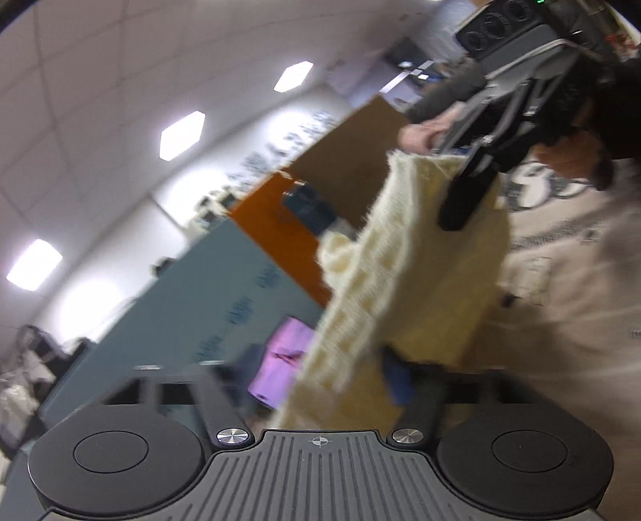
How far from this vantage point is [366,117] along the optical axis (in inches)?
27.66

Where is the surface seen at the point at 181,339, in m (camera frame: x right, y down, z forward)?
(-0.206, 0.094, 0.401)

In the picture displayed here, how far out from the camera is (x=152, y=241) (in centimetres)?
352.2

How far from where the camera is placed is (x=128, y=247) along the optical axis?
3.36 meters

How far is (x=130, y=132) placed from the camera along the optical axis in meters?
2.18

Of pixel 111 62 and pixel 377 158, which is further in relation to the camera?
pixel 111 62

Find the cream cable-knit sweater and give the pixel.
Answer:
[404,281]

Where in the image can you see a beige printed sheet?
(560, 288)

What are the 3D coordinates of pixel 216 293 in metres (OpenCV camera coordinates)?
(-0.168, 0.030, 0.460)

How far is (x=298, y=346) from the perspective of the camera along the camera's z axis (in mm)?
482

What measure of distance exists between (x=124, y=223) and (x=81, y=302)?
4.009 ft

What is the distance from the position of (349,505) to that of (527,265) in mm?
246

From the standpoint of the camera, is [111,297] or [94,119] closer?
[94,119]

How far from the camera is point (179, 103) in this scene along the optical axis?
8.166 feet

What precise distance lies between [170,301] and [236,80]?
362.5 cm

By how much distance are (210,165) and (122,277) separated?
2.06 meters

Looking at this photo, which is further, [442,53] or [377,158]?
[442,53]

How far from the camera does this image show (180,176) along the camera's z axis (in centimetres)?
381.9

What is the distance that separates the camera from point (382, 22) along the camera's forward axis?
4.09 meters
